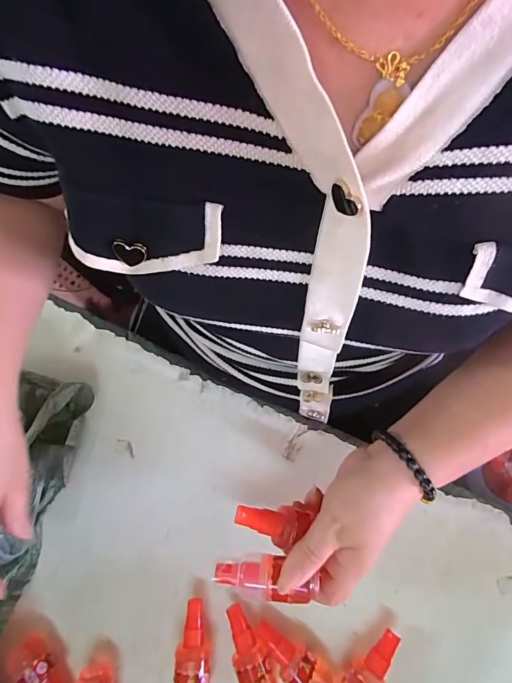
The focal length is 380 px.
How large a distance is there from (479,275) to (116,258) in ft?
0.623

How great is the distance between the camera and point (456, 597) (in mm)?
334

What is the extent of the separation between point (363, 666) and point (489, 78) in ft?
1.305

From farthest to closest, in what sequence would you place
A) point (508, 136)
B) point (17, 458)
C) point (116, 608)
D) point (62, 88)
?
point (116, 608) → point (17, 458) → point (62, 88) → point (508, 136)

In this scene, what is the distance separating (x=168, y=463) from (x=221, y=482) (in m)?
0.058

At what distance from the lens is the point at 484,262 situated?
7.19 inches

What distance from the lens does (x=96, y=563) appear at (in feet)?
1.192

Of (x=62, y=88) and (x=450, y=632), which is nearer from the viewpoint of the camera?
(x=62, y=88)

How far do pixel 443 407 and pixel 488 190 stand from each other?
17.6 cm

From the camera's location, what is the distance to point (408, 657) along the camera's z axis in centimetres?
31.6

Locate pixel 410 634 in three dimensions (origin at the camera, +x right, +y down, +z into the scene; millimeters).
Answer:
(136, 259, 323)

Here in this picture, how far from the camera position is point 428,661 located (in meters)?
0.317

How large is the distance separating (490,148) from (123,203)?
167 mm

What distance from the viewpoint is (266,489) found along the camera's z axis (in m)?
0.371

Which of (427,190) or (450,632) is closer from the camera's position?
(427,190)

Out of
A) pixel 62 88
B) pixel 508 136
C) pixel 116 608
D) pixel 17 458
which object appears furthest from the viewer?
pixel 116 608

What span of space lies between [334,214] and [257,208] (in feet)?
0.125

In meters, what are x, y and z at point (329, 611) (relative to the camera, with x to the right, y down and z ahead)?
(0.067, 0.248, 0.340)

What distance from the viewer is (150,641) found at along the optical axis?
340mm

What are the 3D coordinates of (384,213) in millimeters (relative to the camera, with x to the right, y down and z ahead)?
(60, -59, 180)

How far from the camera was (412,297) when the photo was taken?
206 millimetres

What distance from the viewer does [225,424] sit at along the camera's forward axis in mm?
399

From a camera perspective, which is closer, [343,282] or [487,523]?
[343,282]
